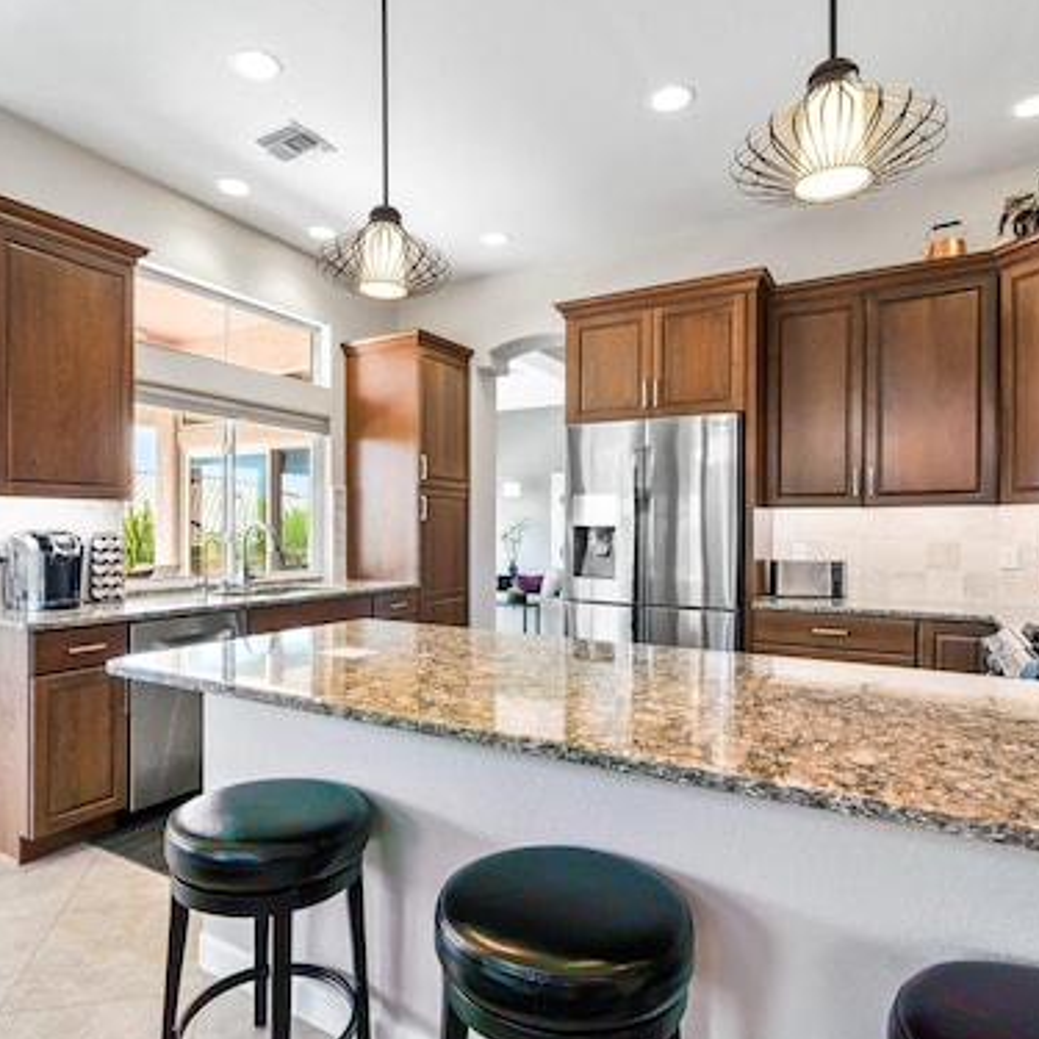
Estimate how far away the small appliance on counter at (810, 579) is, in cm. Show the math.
Endpoints: (775, 578), (845, 581)
Actual size ≈ 38.4 cm
Size in the image = √((845 - 775)² + (581 - 578)²) = 70 px
Focal length ≈ 730 px
Depth = focal length · actual size / size in the image = 730 · 38.4 / 70 = 400.5 cm
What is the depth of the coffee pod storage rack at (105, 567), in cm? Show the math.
Endpoints: (105, 531), (105, 604)
Actual size ≈ 34.0 cm
Size in the image = 604 - 531 = 73 px
Depth = focal length · actual size / size in the image = 730 · 34.0 / 73 = 340.0 cm
